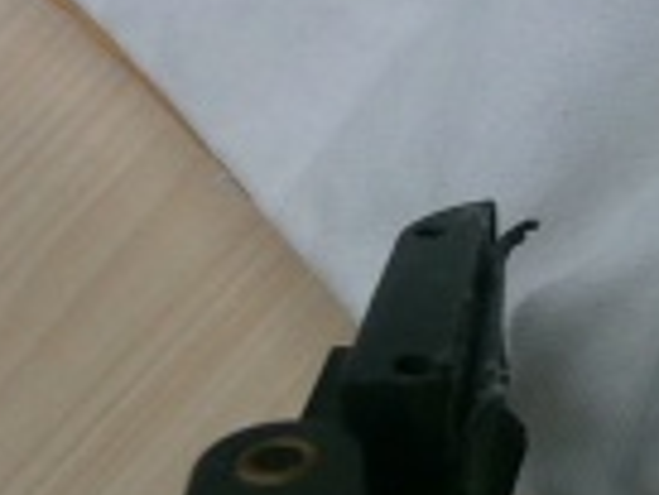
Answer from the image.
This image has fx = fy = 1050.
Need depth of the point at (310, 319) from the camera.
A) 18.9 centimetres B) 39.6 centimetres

A)

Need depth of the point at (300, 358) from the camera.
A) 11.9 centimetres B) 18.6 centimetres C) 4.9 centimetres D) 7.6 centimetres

B)

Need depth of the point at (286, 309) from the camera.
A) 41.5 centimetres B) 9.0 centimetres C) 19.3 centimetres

C)

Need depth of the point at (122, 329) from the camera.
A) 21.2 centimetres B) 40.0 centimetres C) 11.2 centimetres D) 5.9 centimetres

A)

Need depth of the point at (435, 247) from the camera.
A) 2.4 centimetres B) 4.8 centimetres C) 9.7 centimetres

C)

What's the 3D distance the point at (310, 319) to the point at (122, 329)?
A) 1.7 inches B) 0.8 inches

A)

